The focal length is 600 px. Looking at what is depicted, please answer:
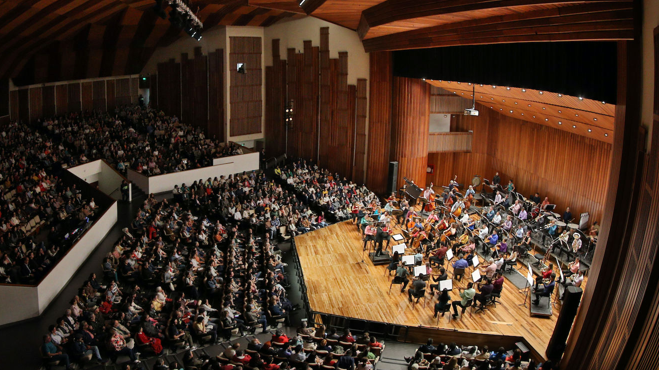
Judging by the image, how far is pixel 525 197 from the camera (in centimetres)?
1556

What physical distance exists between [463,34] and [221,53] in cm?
984

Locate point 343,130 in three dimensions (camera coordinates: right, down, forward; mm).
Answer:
(389, -1604, 17573)

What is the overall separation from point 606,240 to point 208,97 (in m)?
14.6

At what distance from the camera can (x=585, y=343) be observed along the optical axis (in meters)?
6.96

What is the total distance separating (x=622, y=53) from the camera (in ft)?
22.1

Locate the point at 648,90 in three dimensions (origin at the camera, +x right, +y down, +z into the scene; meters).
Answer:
(3.03, -0.91, 6.09)

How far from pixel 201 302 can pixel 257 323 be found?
2.91 feet

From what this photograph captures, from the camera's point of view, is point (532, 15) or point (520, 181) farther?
point (520, 181)

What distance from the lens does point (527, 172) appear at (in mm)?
15670

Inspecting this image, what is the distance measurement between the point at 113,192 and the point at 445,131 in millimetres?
9198

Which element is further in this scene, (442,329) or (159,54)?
(159,54)

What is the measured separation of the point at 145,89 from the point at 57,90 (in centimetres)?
334

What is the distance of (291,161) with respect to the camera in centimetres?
1850

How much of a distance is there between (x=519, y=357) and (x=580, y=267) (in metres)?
3.68

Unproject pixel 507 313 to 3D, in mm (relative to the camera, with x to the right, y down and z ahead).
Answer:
(2658, 1936, 9494)

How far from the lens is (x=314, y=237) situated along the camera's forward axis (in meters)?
13.1

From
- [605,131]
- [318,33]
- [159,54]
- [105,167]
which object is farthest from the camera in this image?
[159,54]

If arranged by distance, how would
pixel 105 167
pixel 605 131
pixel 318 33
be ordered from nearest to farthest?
pixel 605 131
pixel 105 167
pixel 318 33

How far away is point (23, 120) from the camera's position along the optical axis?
59.7 feet

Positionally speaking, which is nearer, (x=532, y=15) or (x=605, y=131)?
(x=532, y=15)

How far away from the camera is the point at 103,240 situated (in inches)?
435

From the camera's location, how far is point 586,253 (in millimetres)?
11212
